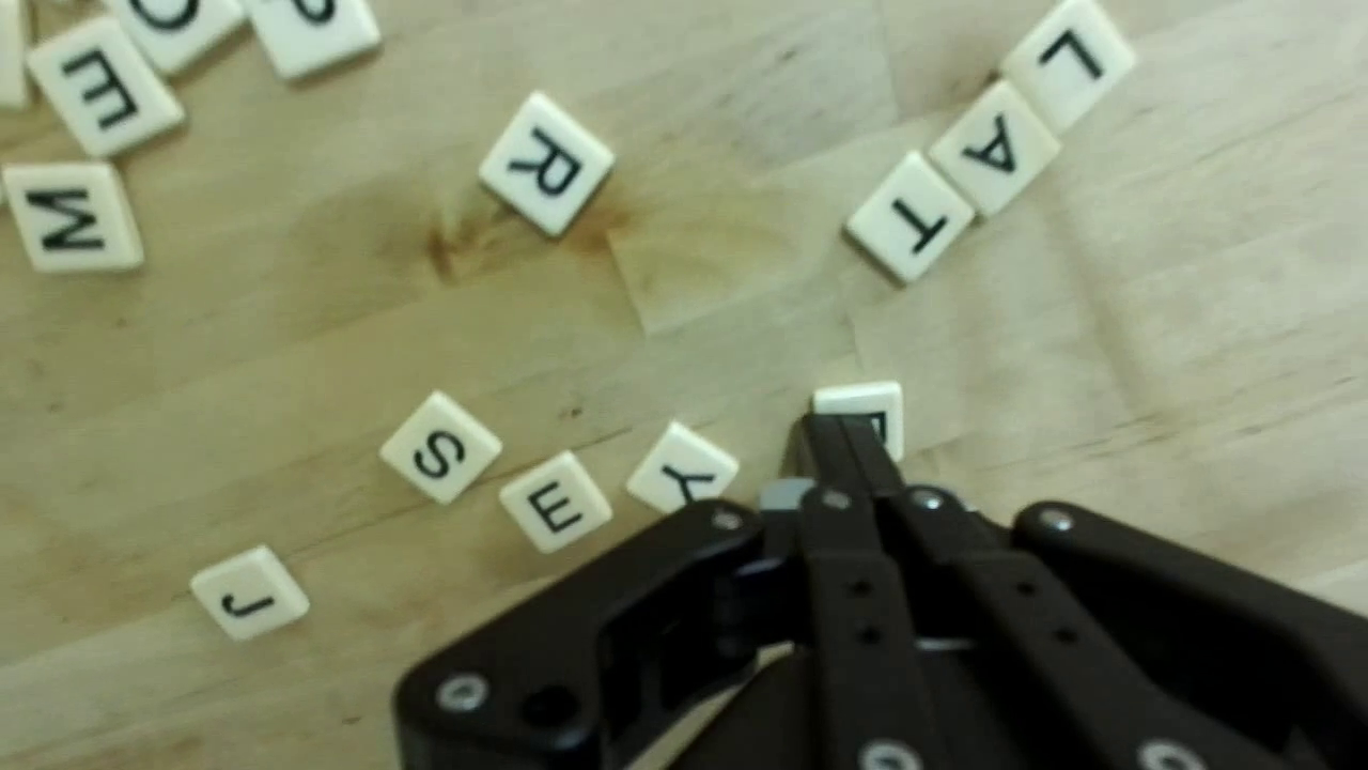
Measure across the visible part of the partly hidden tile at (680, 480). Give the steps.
True size ≈ 1.9 cm
Edges: (660, 511), (707, 440)
Apparent size = sqrt((707 - 660)^2 + (511 - 440)^2) = 85 px
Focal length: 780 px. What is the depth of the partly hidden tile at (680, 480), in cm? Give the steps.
Depth = focal length * true size / apparent size = 780 * 1.9 / 85 = 17.4 cm
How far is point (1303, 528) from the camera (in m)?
0.191
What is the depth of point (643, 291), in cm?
16.0
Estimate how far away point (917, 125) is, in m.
0.150
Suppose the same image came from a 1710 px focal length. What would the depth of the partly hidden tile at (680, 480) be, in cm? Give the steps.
Depth = focal length * true size / apparent size = 1710 * 1.9 / 85 = 38.2 cm
